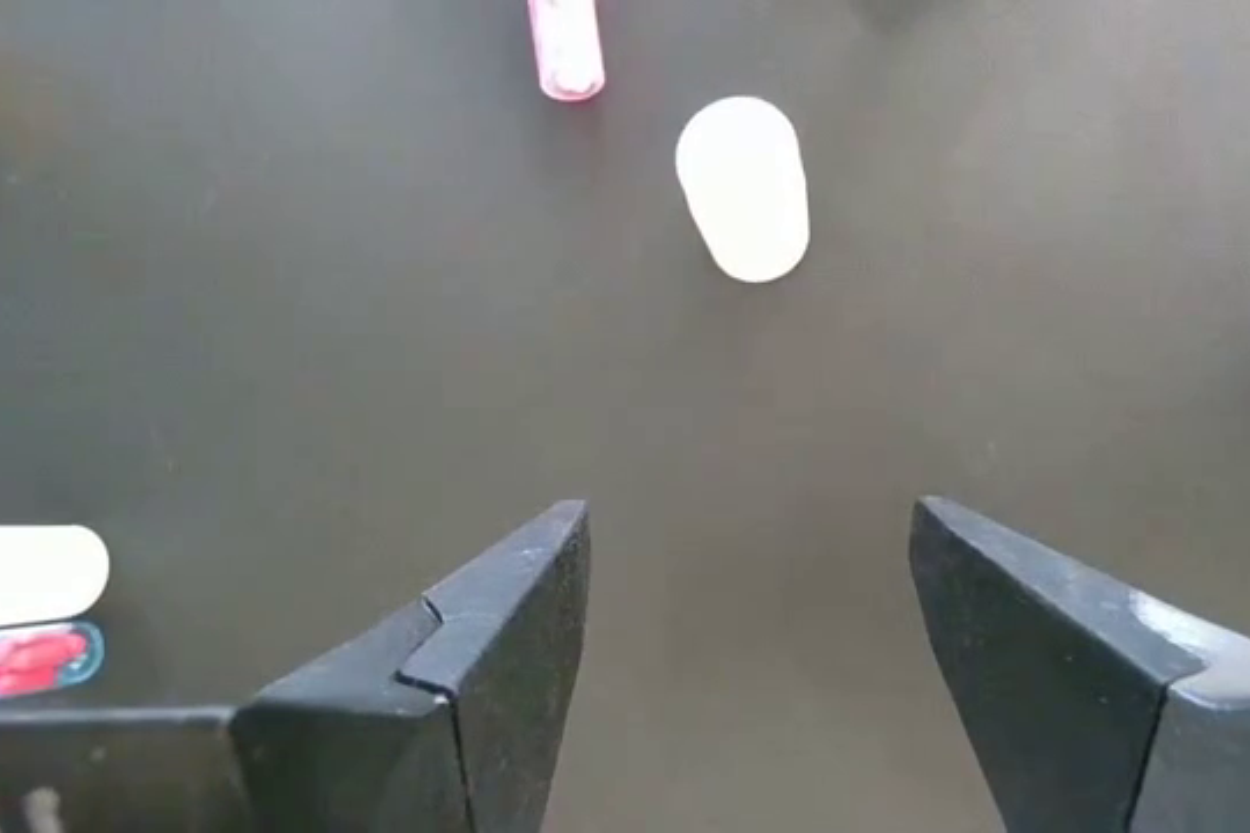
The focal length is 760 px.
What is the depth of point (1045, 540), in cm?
22.2
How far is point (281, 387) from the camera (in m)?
0.277
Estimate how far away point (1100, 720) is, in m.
0.069
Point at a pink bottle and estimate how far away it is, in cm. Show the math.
Pixel: (579, 70)
Opposite edges: (535, 53), (599, 44)
Size in the image = √((599 − 535)² + (53 − 44)²) = 65 px
Physical size ≈ 2.3 cm
Depth = focal length × physical size / size in the image = 760 × 2.3 / 65 = 26.9 cm
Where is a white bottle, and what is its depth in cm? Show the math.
Pixel: (739, 165)
Opposite edges: (691, 208), (801, 172)
Size in the image = √((801 − 691)² + (208 − 172)²) = 116 px
Physical size ≈ 3.1 cm
Depth = focal length × physical size / size in the image = 760 × 3.1 / 116 = 20.3 cm
